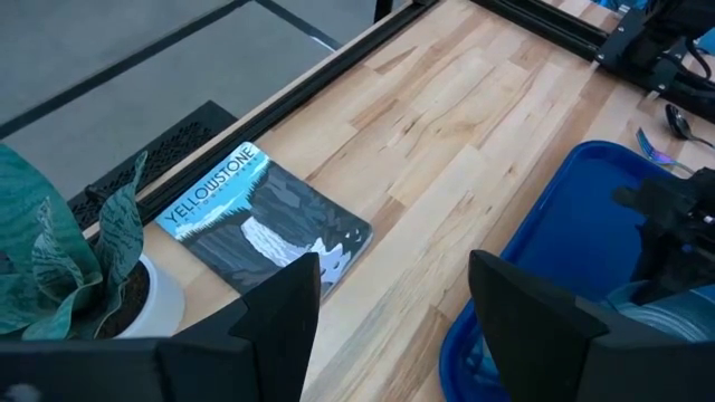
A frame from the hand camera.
Q1. Estimate how far the spot at pixel (566,256) lies from the spot at pixel (316,265) in the physical scene.
A1. around 45 cm

Q2. Looking at this photo, is the spot at pixel (398,69) farther from the camera than the spot at pixel (613,265)? Answer yes or no.
A2. yes

Q3. Need depth of the spot at pixel (511,374) from the camera.
A3. around 8 cm

Q4. What's the additional depth of the spot at pixel (193,141) compared with the spot at pixel (316,265)?
A4. around 72 cm

Q5. Which one is more distant from the lens: the spot at pixel (566,256) or the spot at pixel (550,381)?
A5. the spot at pixel (566,256)

Q6. Can you measure the spot at pixel (511,374) to the spot at pixel (193,141)?
A6. around 87 cm

Q7. Work out how far the spot at pixel (550,381) is from the spot at pixel (398,69).
A7. around 59 cm

